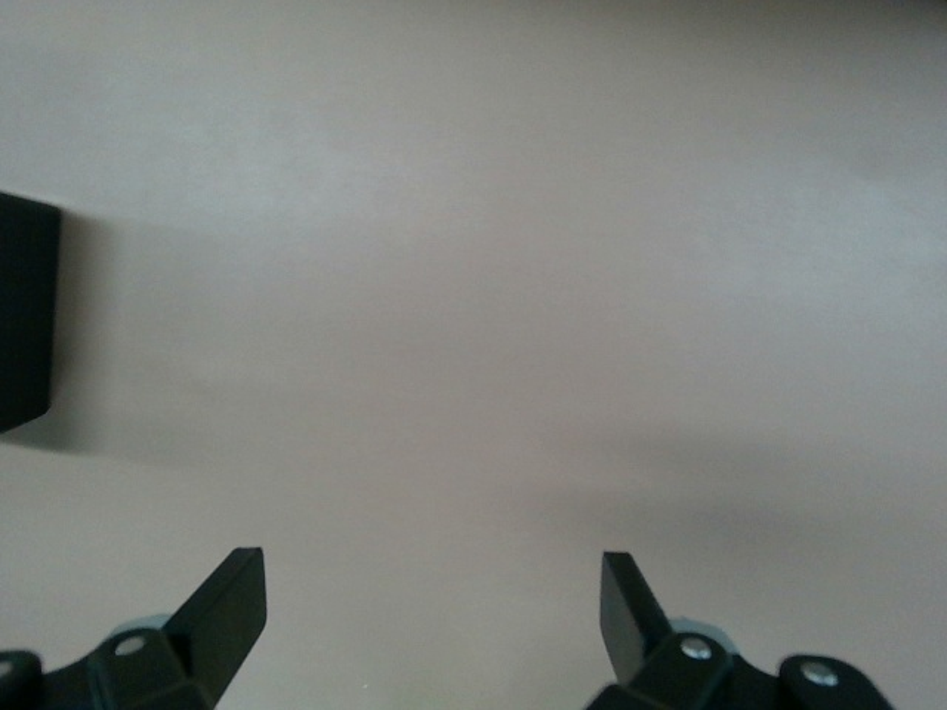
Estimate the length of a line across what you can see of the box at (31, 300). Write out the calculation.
Physical size: about 21.8 cm
Opposite edges: (31, 200), (31, 420)
Size in pixels = 420 - 200 = 220 px
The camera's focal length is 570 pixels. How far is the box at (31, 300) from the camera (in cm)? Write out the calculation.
Distance from the camera = focal length * physical size / size in pixels = 570 * 21.8 / 220 = 56.5 cm
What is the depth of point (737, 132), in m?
0.549
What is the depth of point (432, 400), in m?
0.593
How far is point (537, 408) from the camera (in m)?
0.592
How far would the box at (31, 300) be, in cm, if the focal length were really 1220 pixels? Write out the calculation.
Distance from the camera = focal length * physical size / size in pixels = 1220 * 21.8 / 220 = 120.9 cm
